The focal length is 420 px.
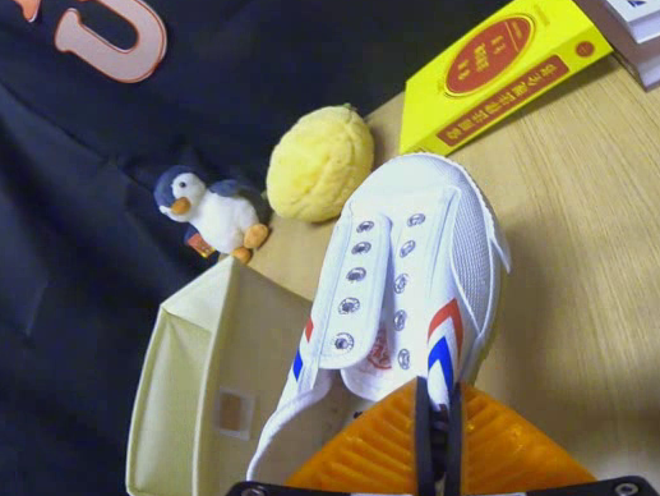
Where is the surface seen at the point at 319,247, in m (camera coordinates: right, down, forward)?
(-0.015, -0.001, 0.595)

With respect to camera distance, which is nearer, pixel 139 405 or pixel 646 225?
pixel 646 225

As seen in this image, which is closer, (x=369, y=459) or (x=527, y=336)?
(x=369, y=459)

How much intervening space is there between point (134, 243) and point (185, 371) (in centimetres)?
79.1

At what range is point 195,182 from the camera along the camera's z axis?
70.0 centimetres

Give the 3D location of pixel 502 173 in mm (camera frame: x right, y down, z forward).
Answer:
(171, -86, 388)

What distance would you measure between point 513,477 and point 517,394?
202mm

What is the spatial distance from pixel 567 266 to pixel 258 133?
727mm

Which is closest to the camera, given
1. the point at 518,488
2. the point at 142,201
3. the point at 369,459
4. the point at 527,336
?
the point at 518,488

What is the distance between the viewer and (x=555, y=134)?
354 millimetres

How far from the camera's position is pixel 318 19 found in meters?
0.594

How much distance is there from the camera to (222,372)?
27.4 centimetres

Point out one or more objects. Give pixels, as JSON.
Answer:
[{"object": "open storage box", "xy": [201, 400]}]

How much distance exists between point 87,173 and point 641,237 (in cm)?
123.1

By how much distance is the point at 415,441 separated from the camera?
106 millimetres

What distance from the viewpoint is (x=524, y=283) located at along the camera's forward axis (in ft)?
1.002

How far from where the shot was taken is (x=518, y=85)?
1.190 feet

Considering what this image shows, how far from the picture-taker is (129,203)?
107.3 centimetres
